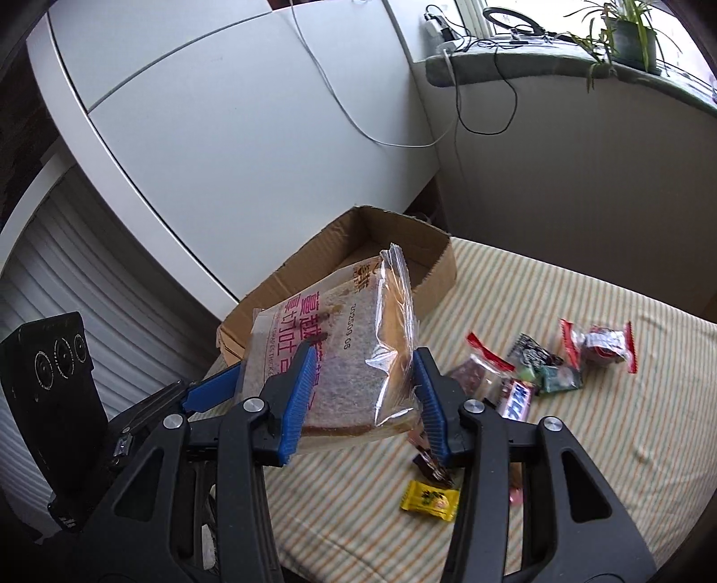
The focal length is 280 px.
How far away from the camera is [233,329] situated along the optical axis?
32.8 centimetres

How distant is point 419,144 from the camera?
24.31 inches

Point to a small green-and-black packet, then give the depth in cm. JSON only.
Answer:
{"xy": [545, 370], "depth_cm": 19.7}

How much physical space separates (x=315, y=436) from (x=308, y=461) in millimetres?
174

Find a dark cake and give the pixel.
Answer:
(598,343)

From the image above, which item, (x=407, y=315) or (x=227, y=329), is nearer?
(x=407, y=315)

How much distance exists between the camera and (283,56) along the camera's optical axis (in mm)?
305

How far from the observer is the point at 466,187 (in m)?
0.69

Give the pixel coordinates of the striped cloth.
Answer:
(605, 449)

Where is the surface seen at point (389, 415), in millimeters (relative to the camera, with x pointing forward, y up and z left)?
(94, -49, -11)

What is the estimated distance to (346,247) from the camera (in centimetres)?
39.1

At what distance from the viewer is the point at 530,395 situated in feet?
0.60

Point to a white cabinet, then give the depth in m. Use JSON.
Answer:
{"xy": [247, 135], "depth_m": 0.322}

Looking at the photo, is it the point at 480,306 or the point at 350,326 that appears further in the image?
the point at 480,306

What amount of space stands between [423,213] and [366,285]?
741 millimetres

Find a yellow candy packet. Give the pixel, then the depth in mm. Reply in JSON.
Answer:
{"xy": [430, 500], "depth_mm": 165}

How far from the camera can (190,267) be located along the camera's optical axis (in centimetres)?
31.6

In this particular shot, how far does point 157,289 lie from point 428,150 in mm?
695

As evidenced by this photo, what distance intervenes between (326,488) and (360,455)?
0.05 meters

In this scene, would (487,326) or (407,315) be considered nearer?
(407,315)

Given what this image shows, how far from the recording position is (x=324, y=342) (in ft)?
0.40

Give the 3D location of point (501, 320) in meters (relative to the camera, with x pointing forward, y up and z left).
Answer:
(0.257, -0.038, -0.145)
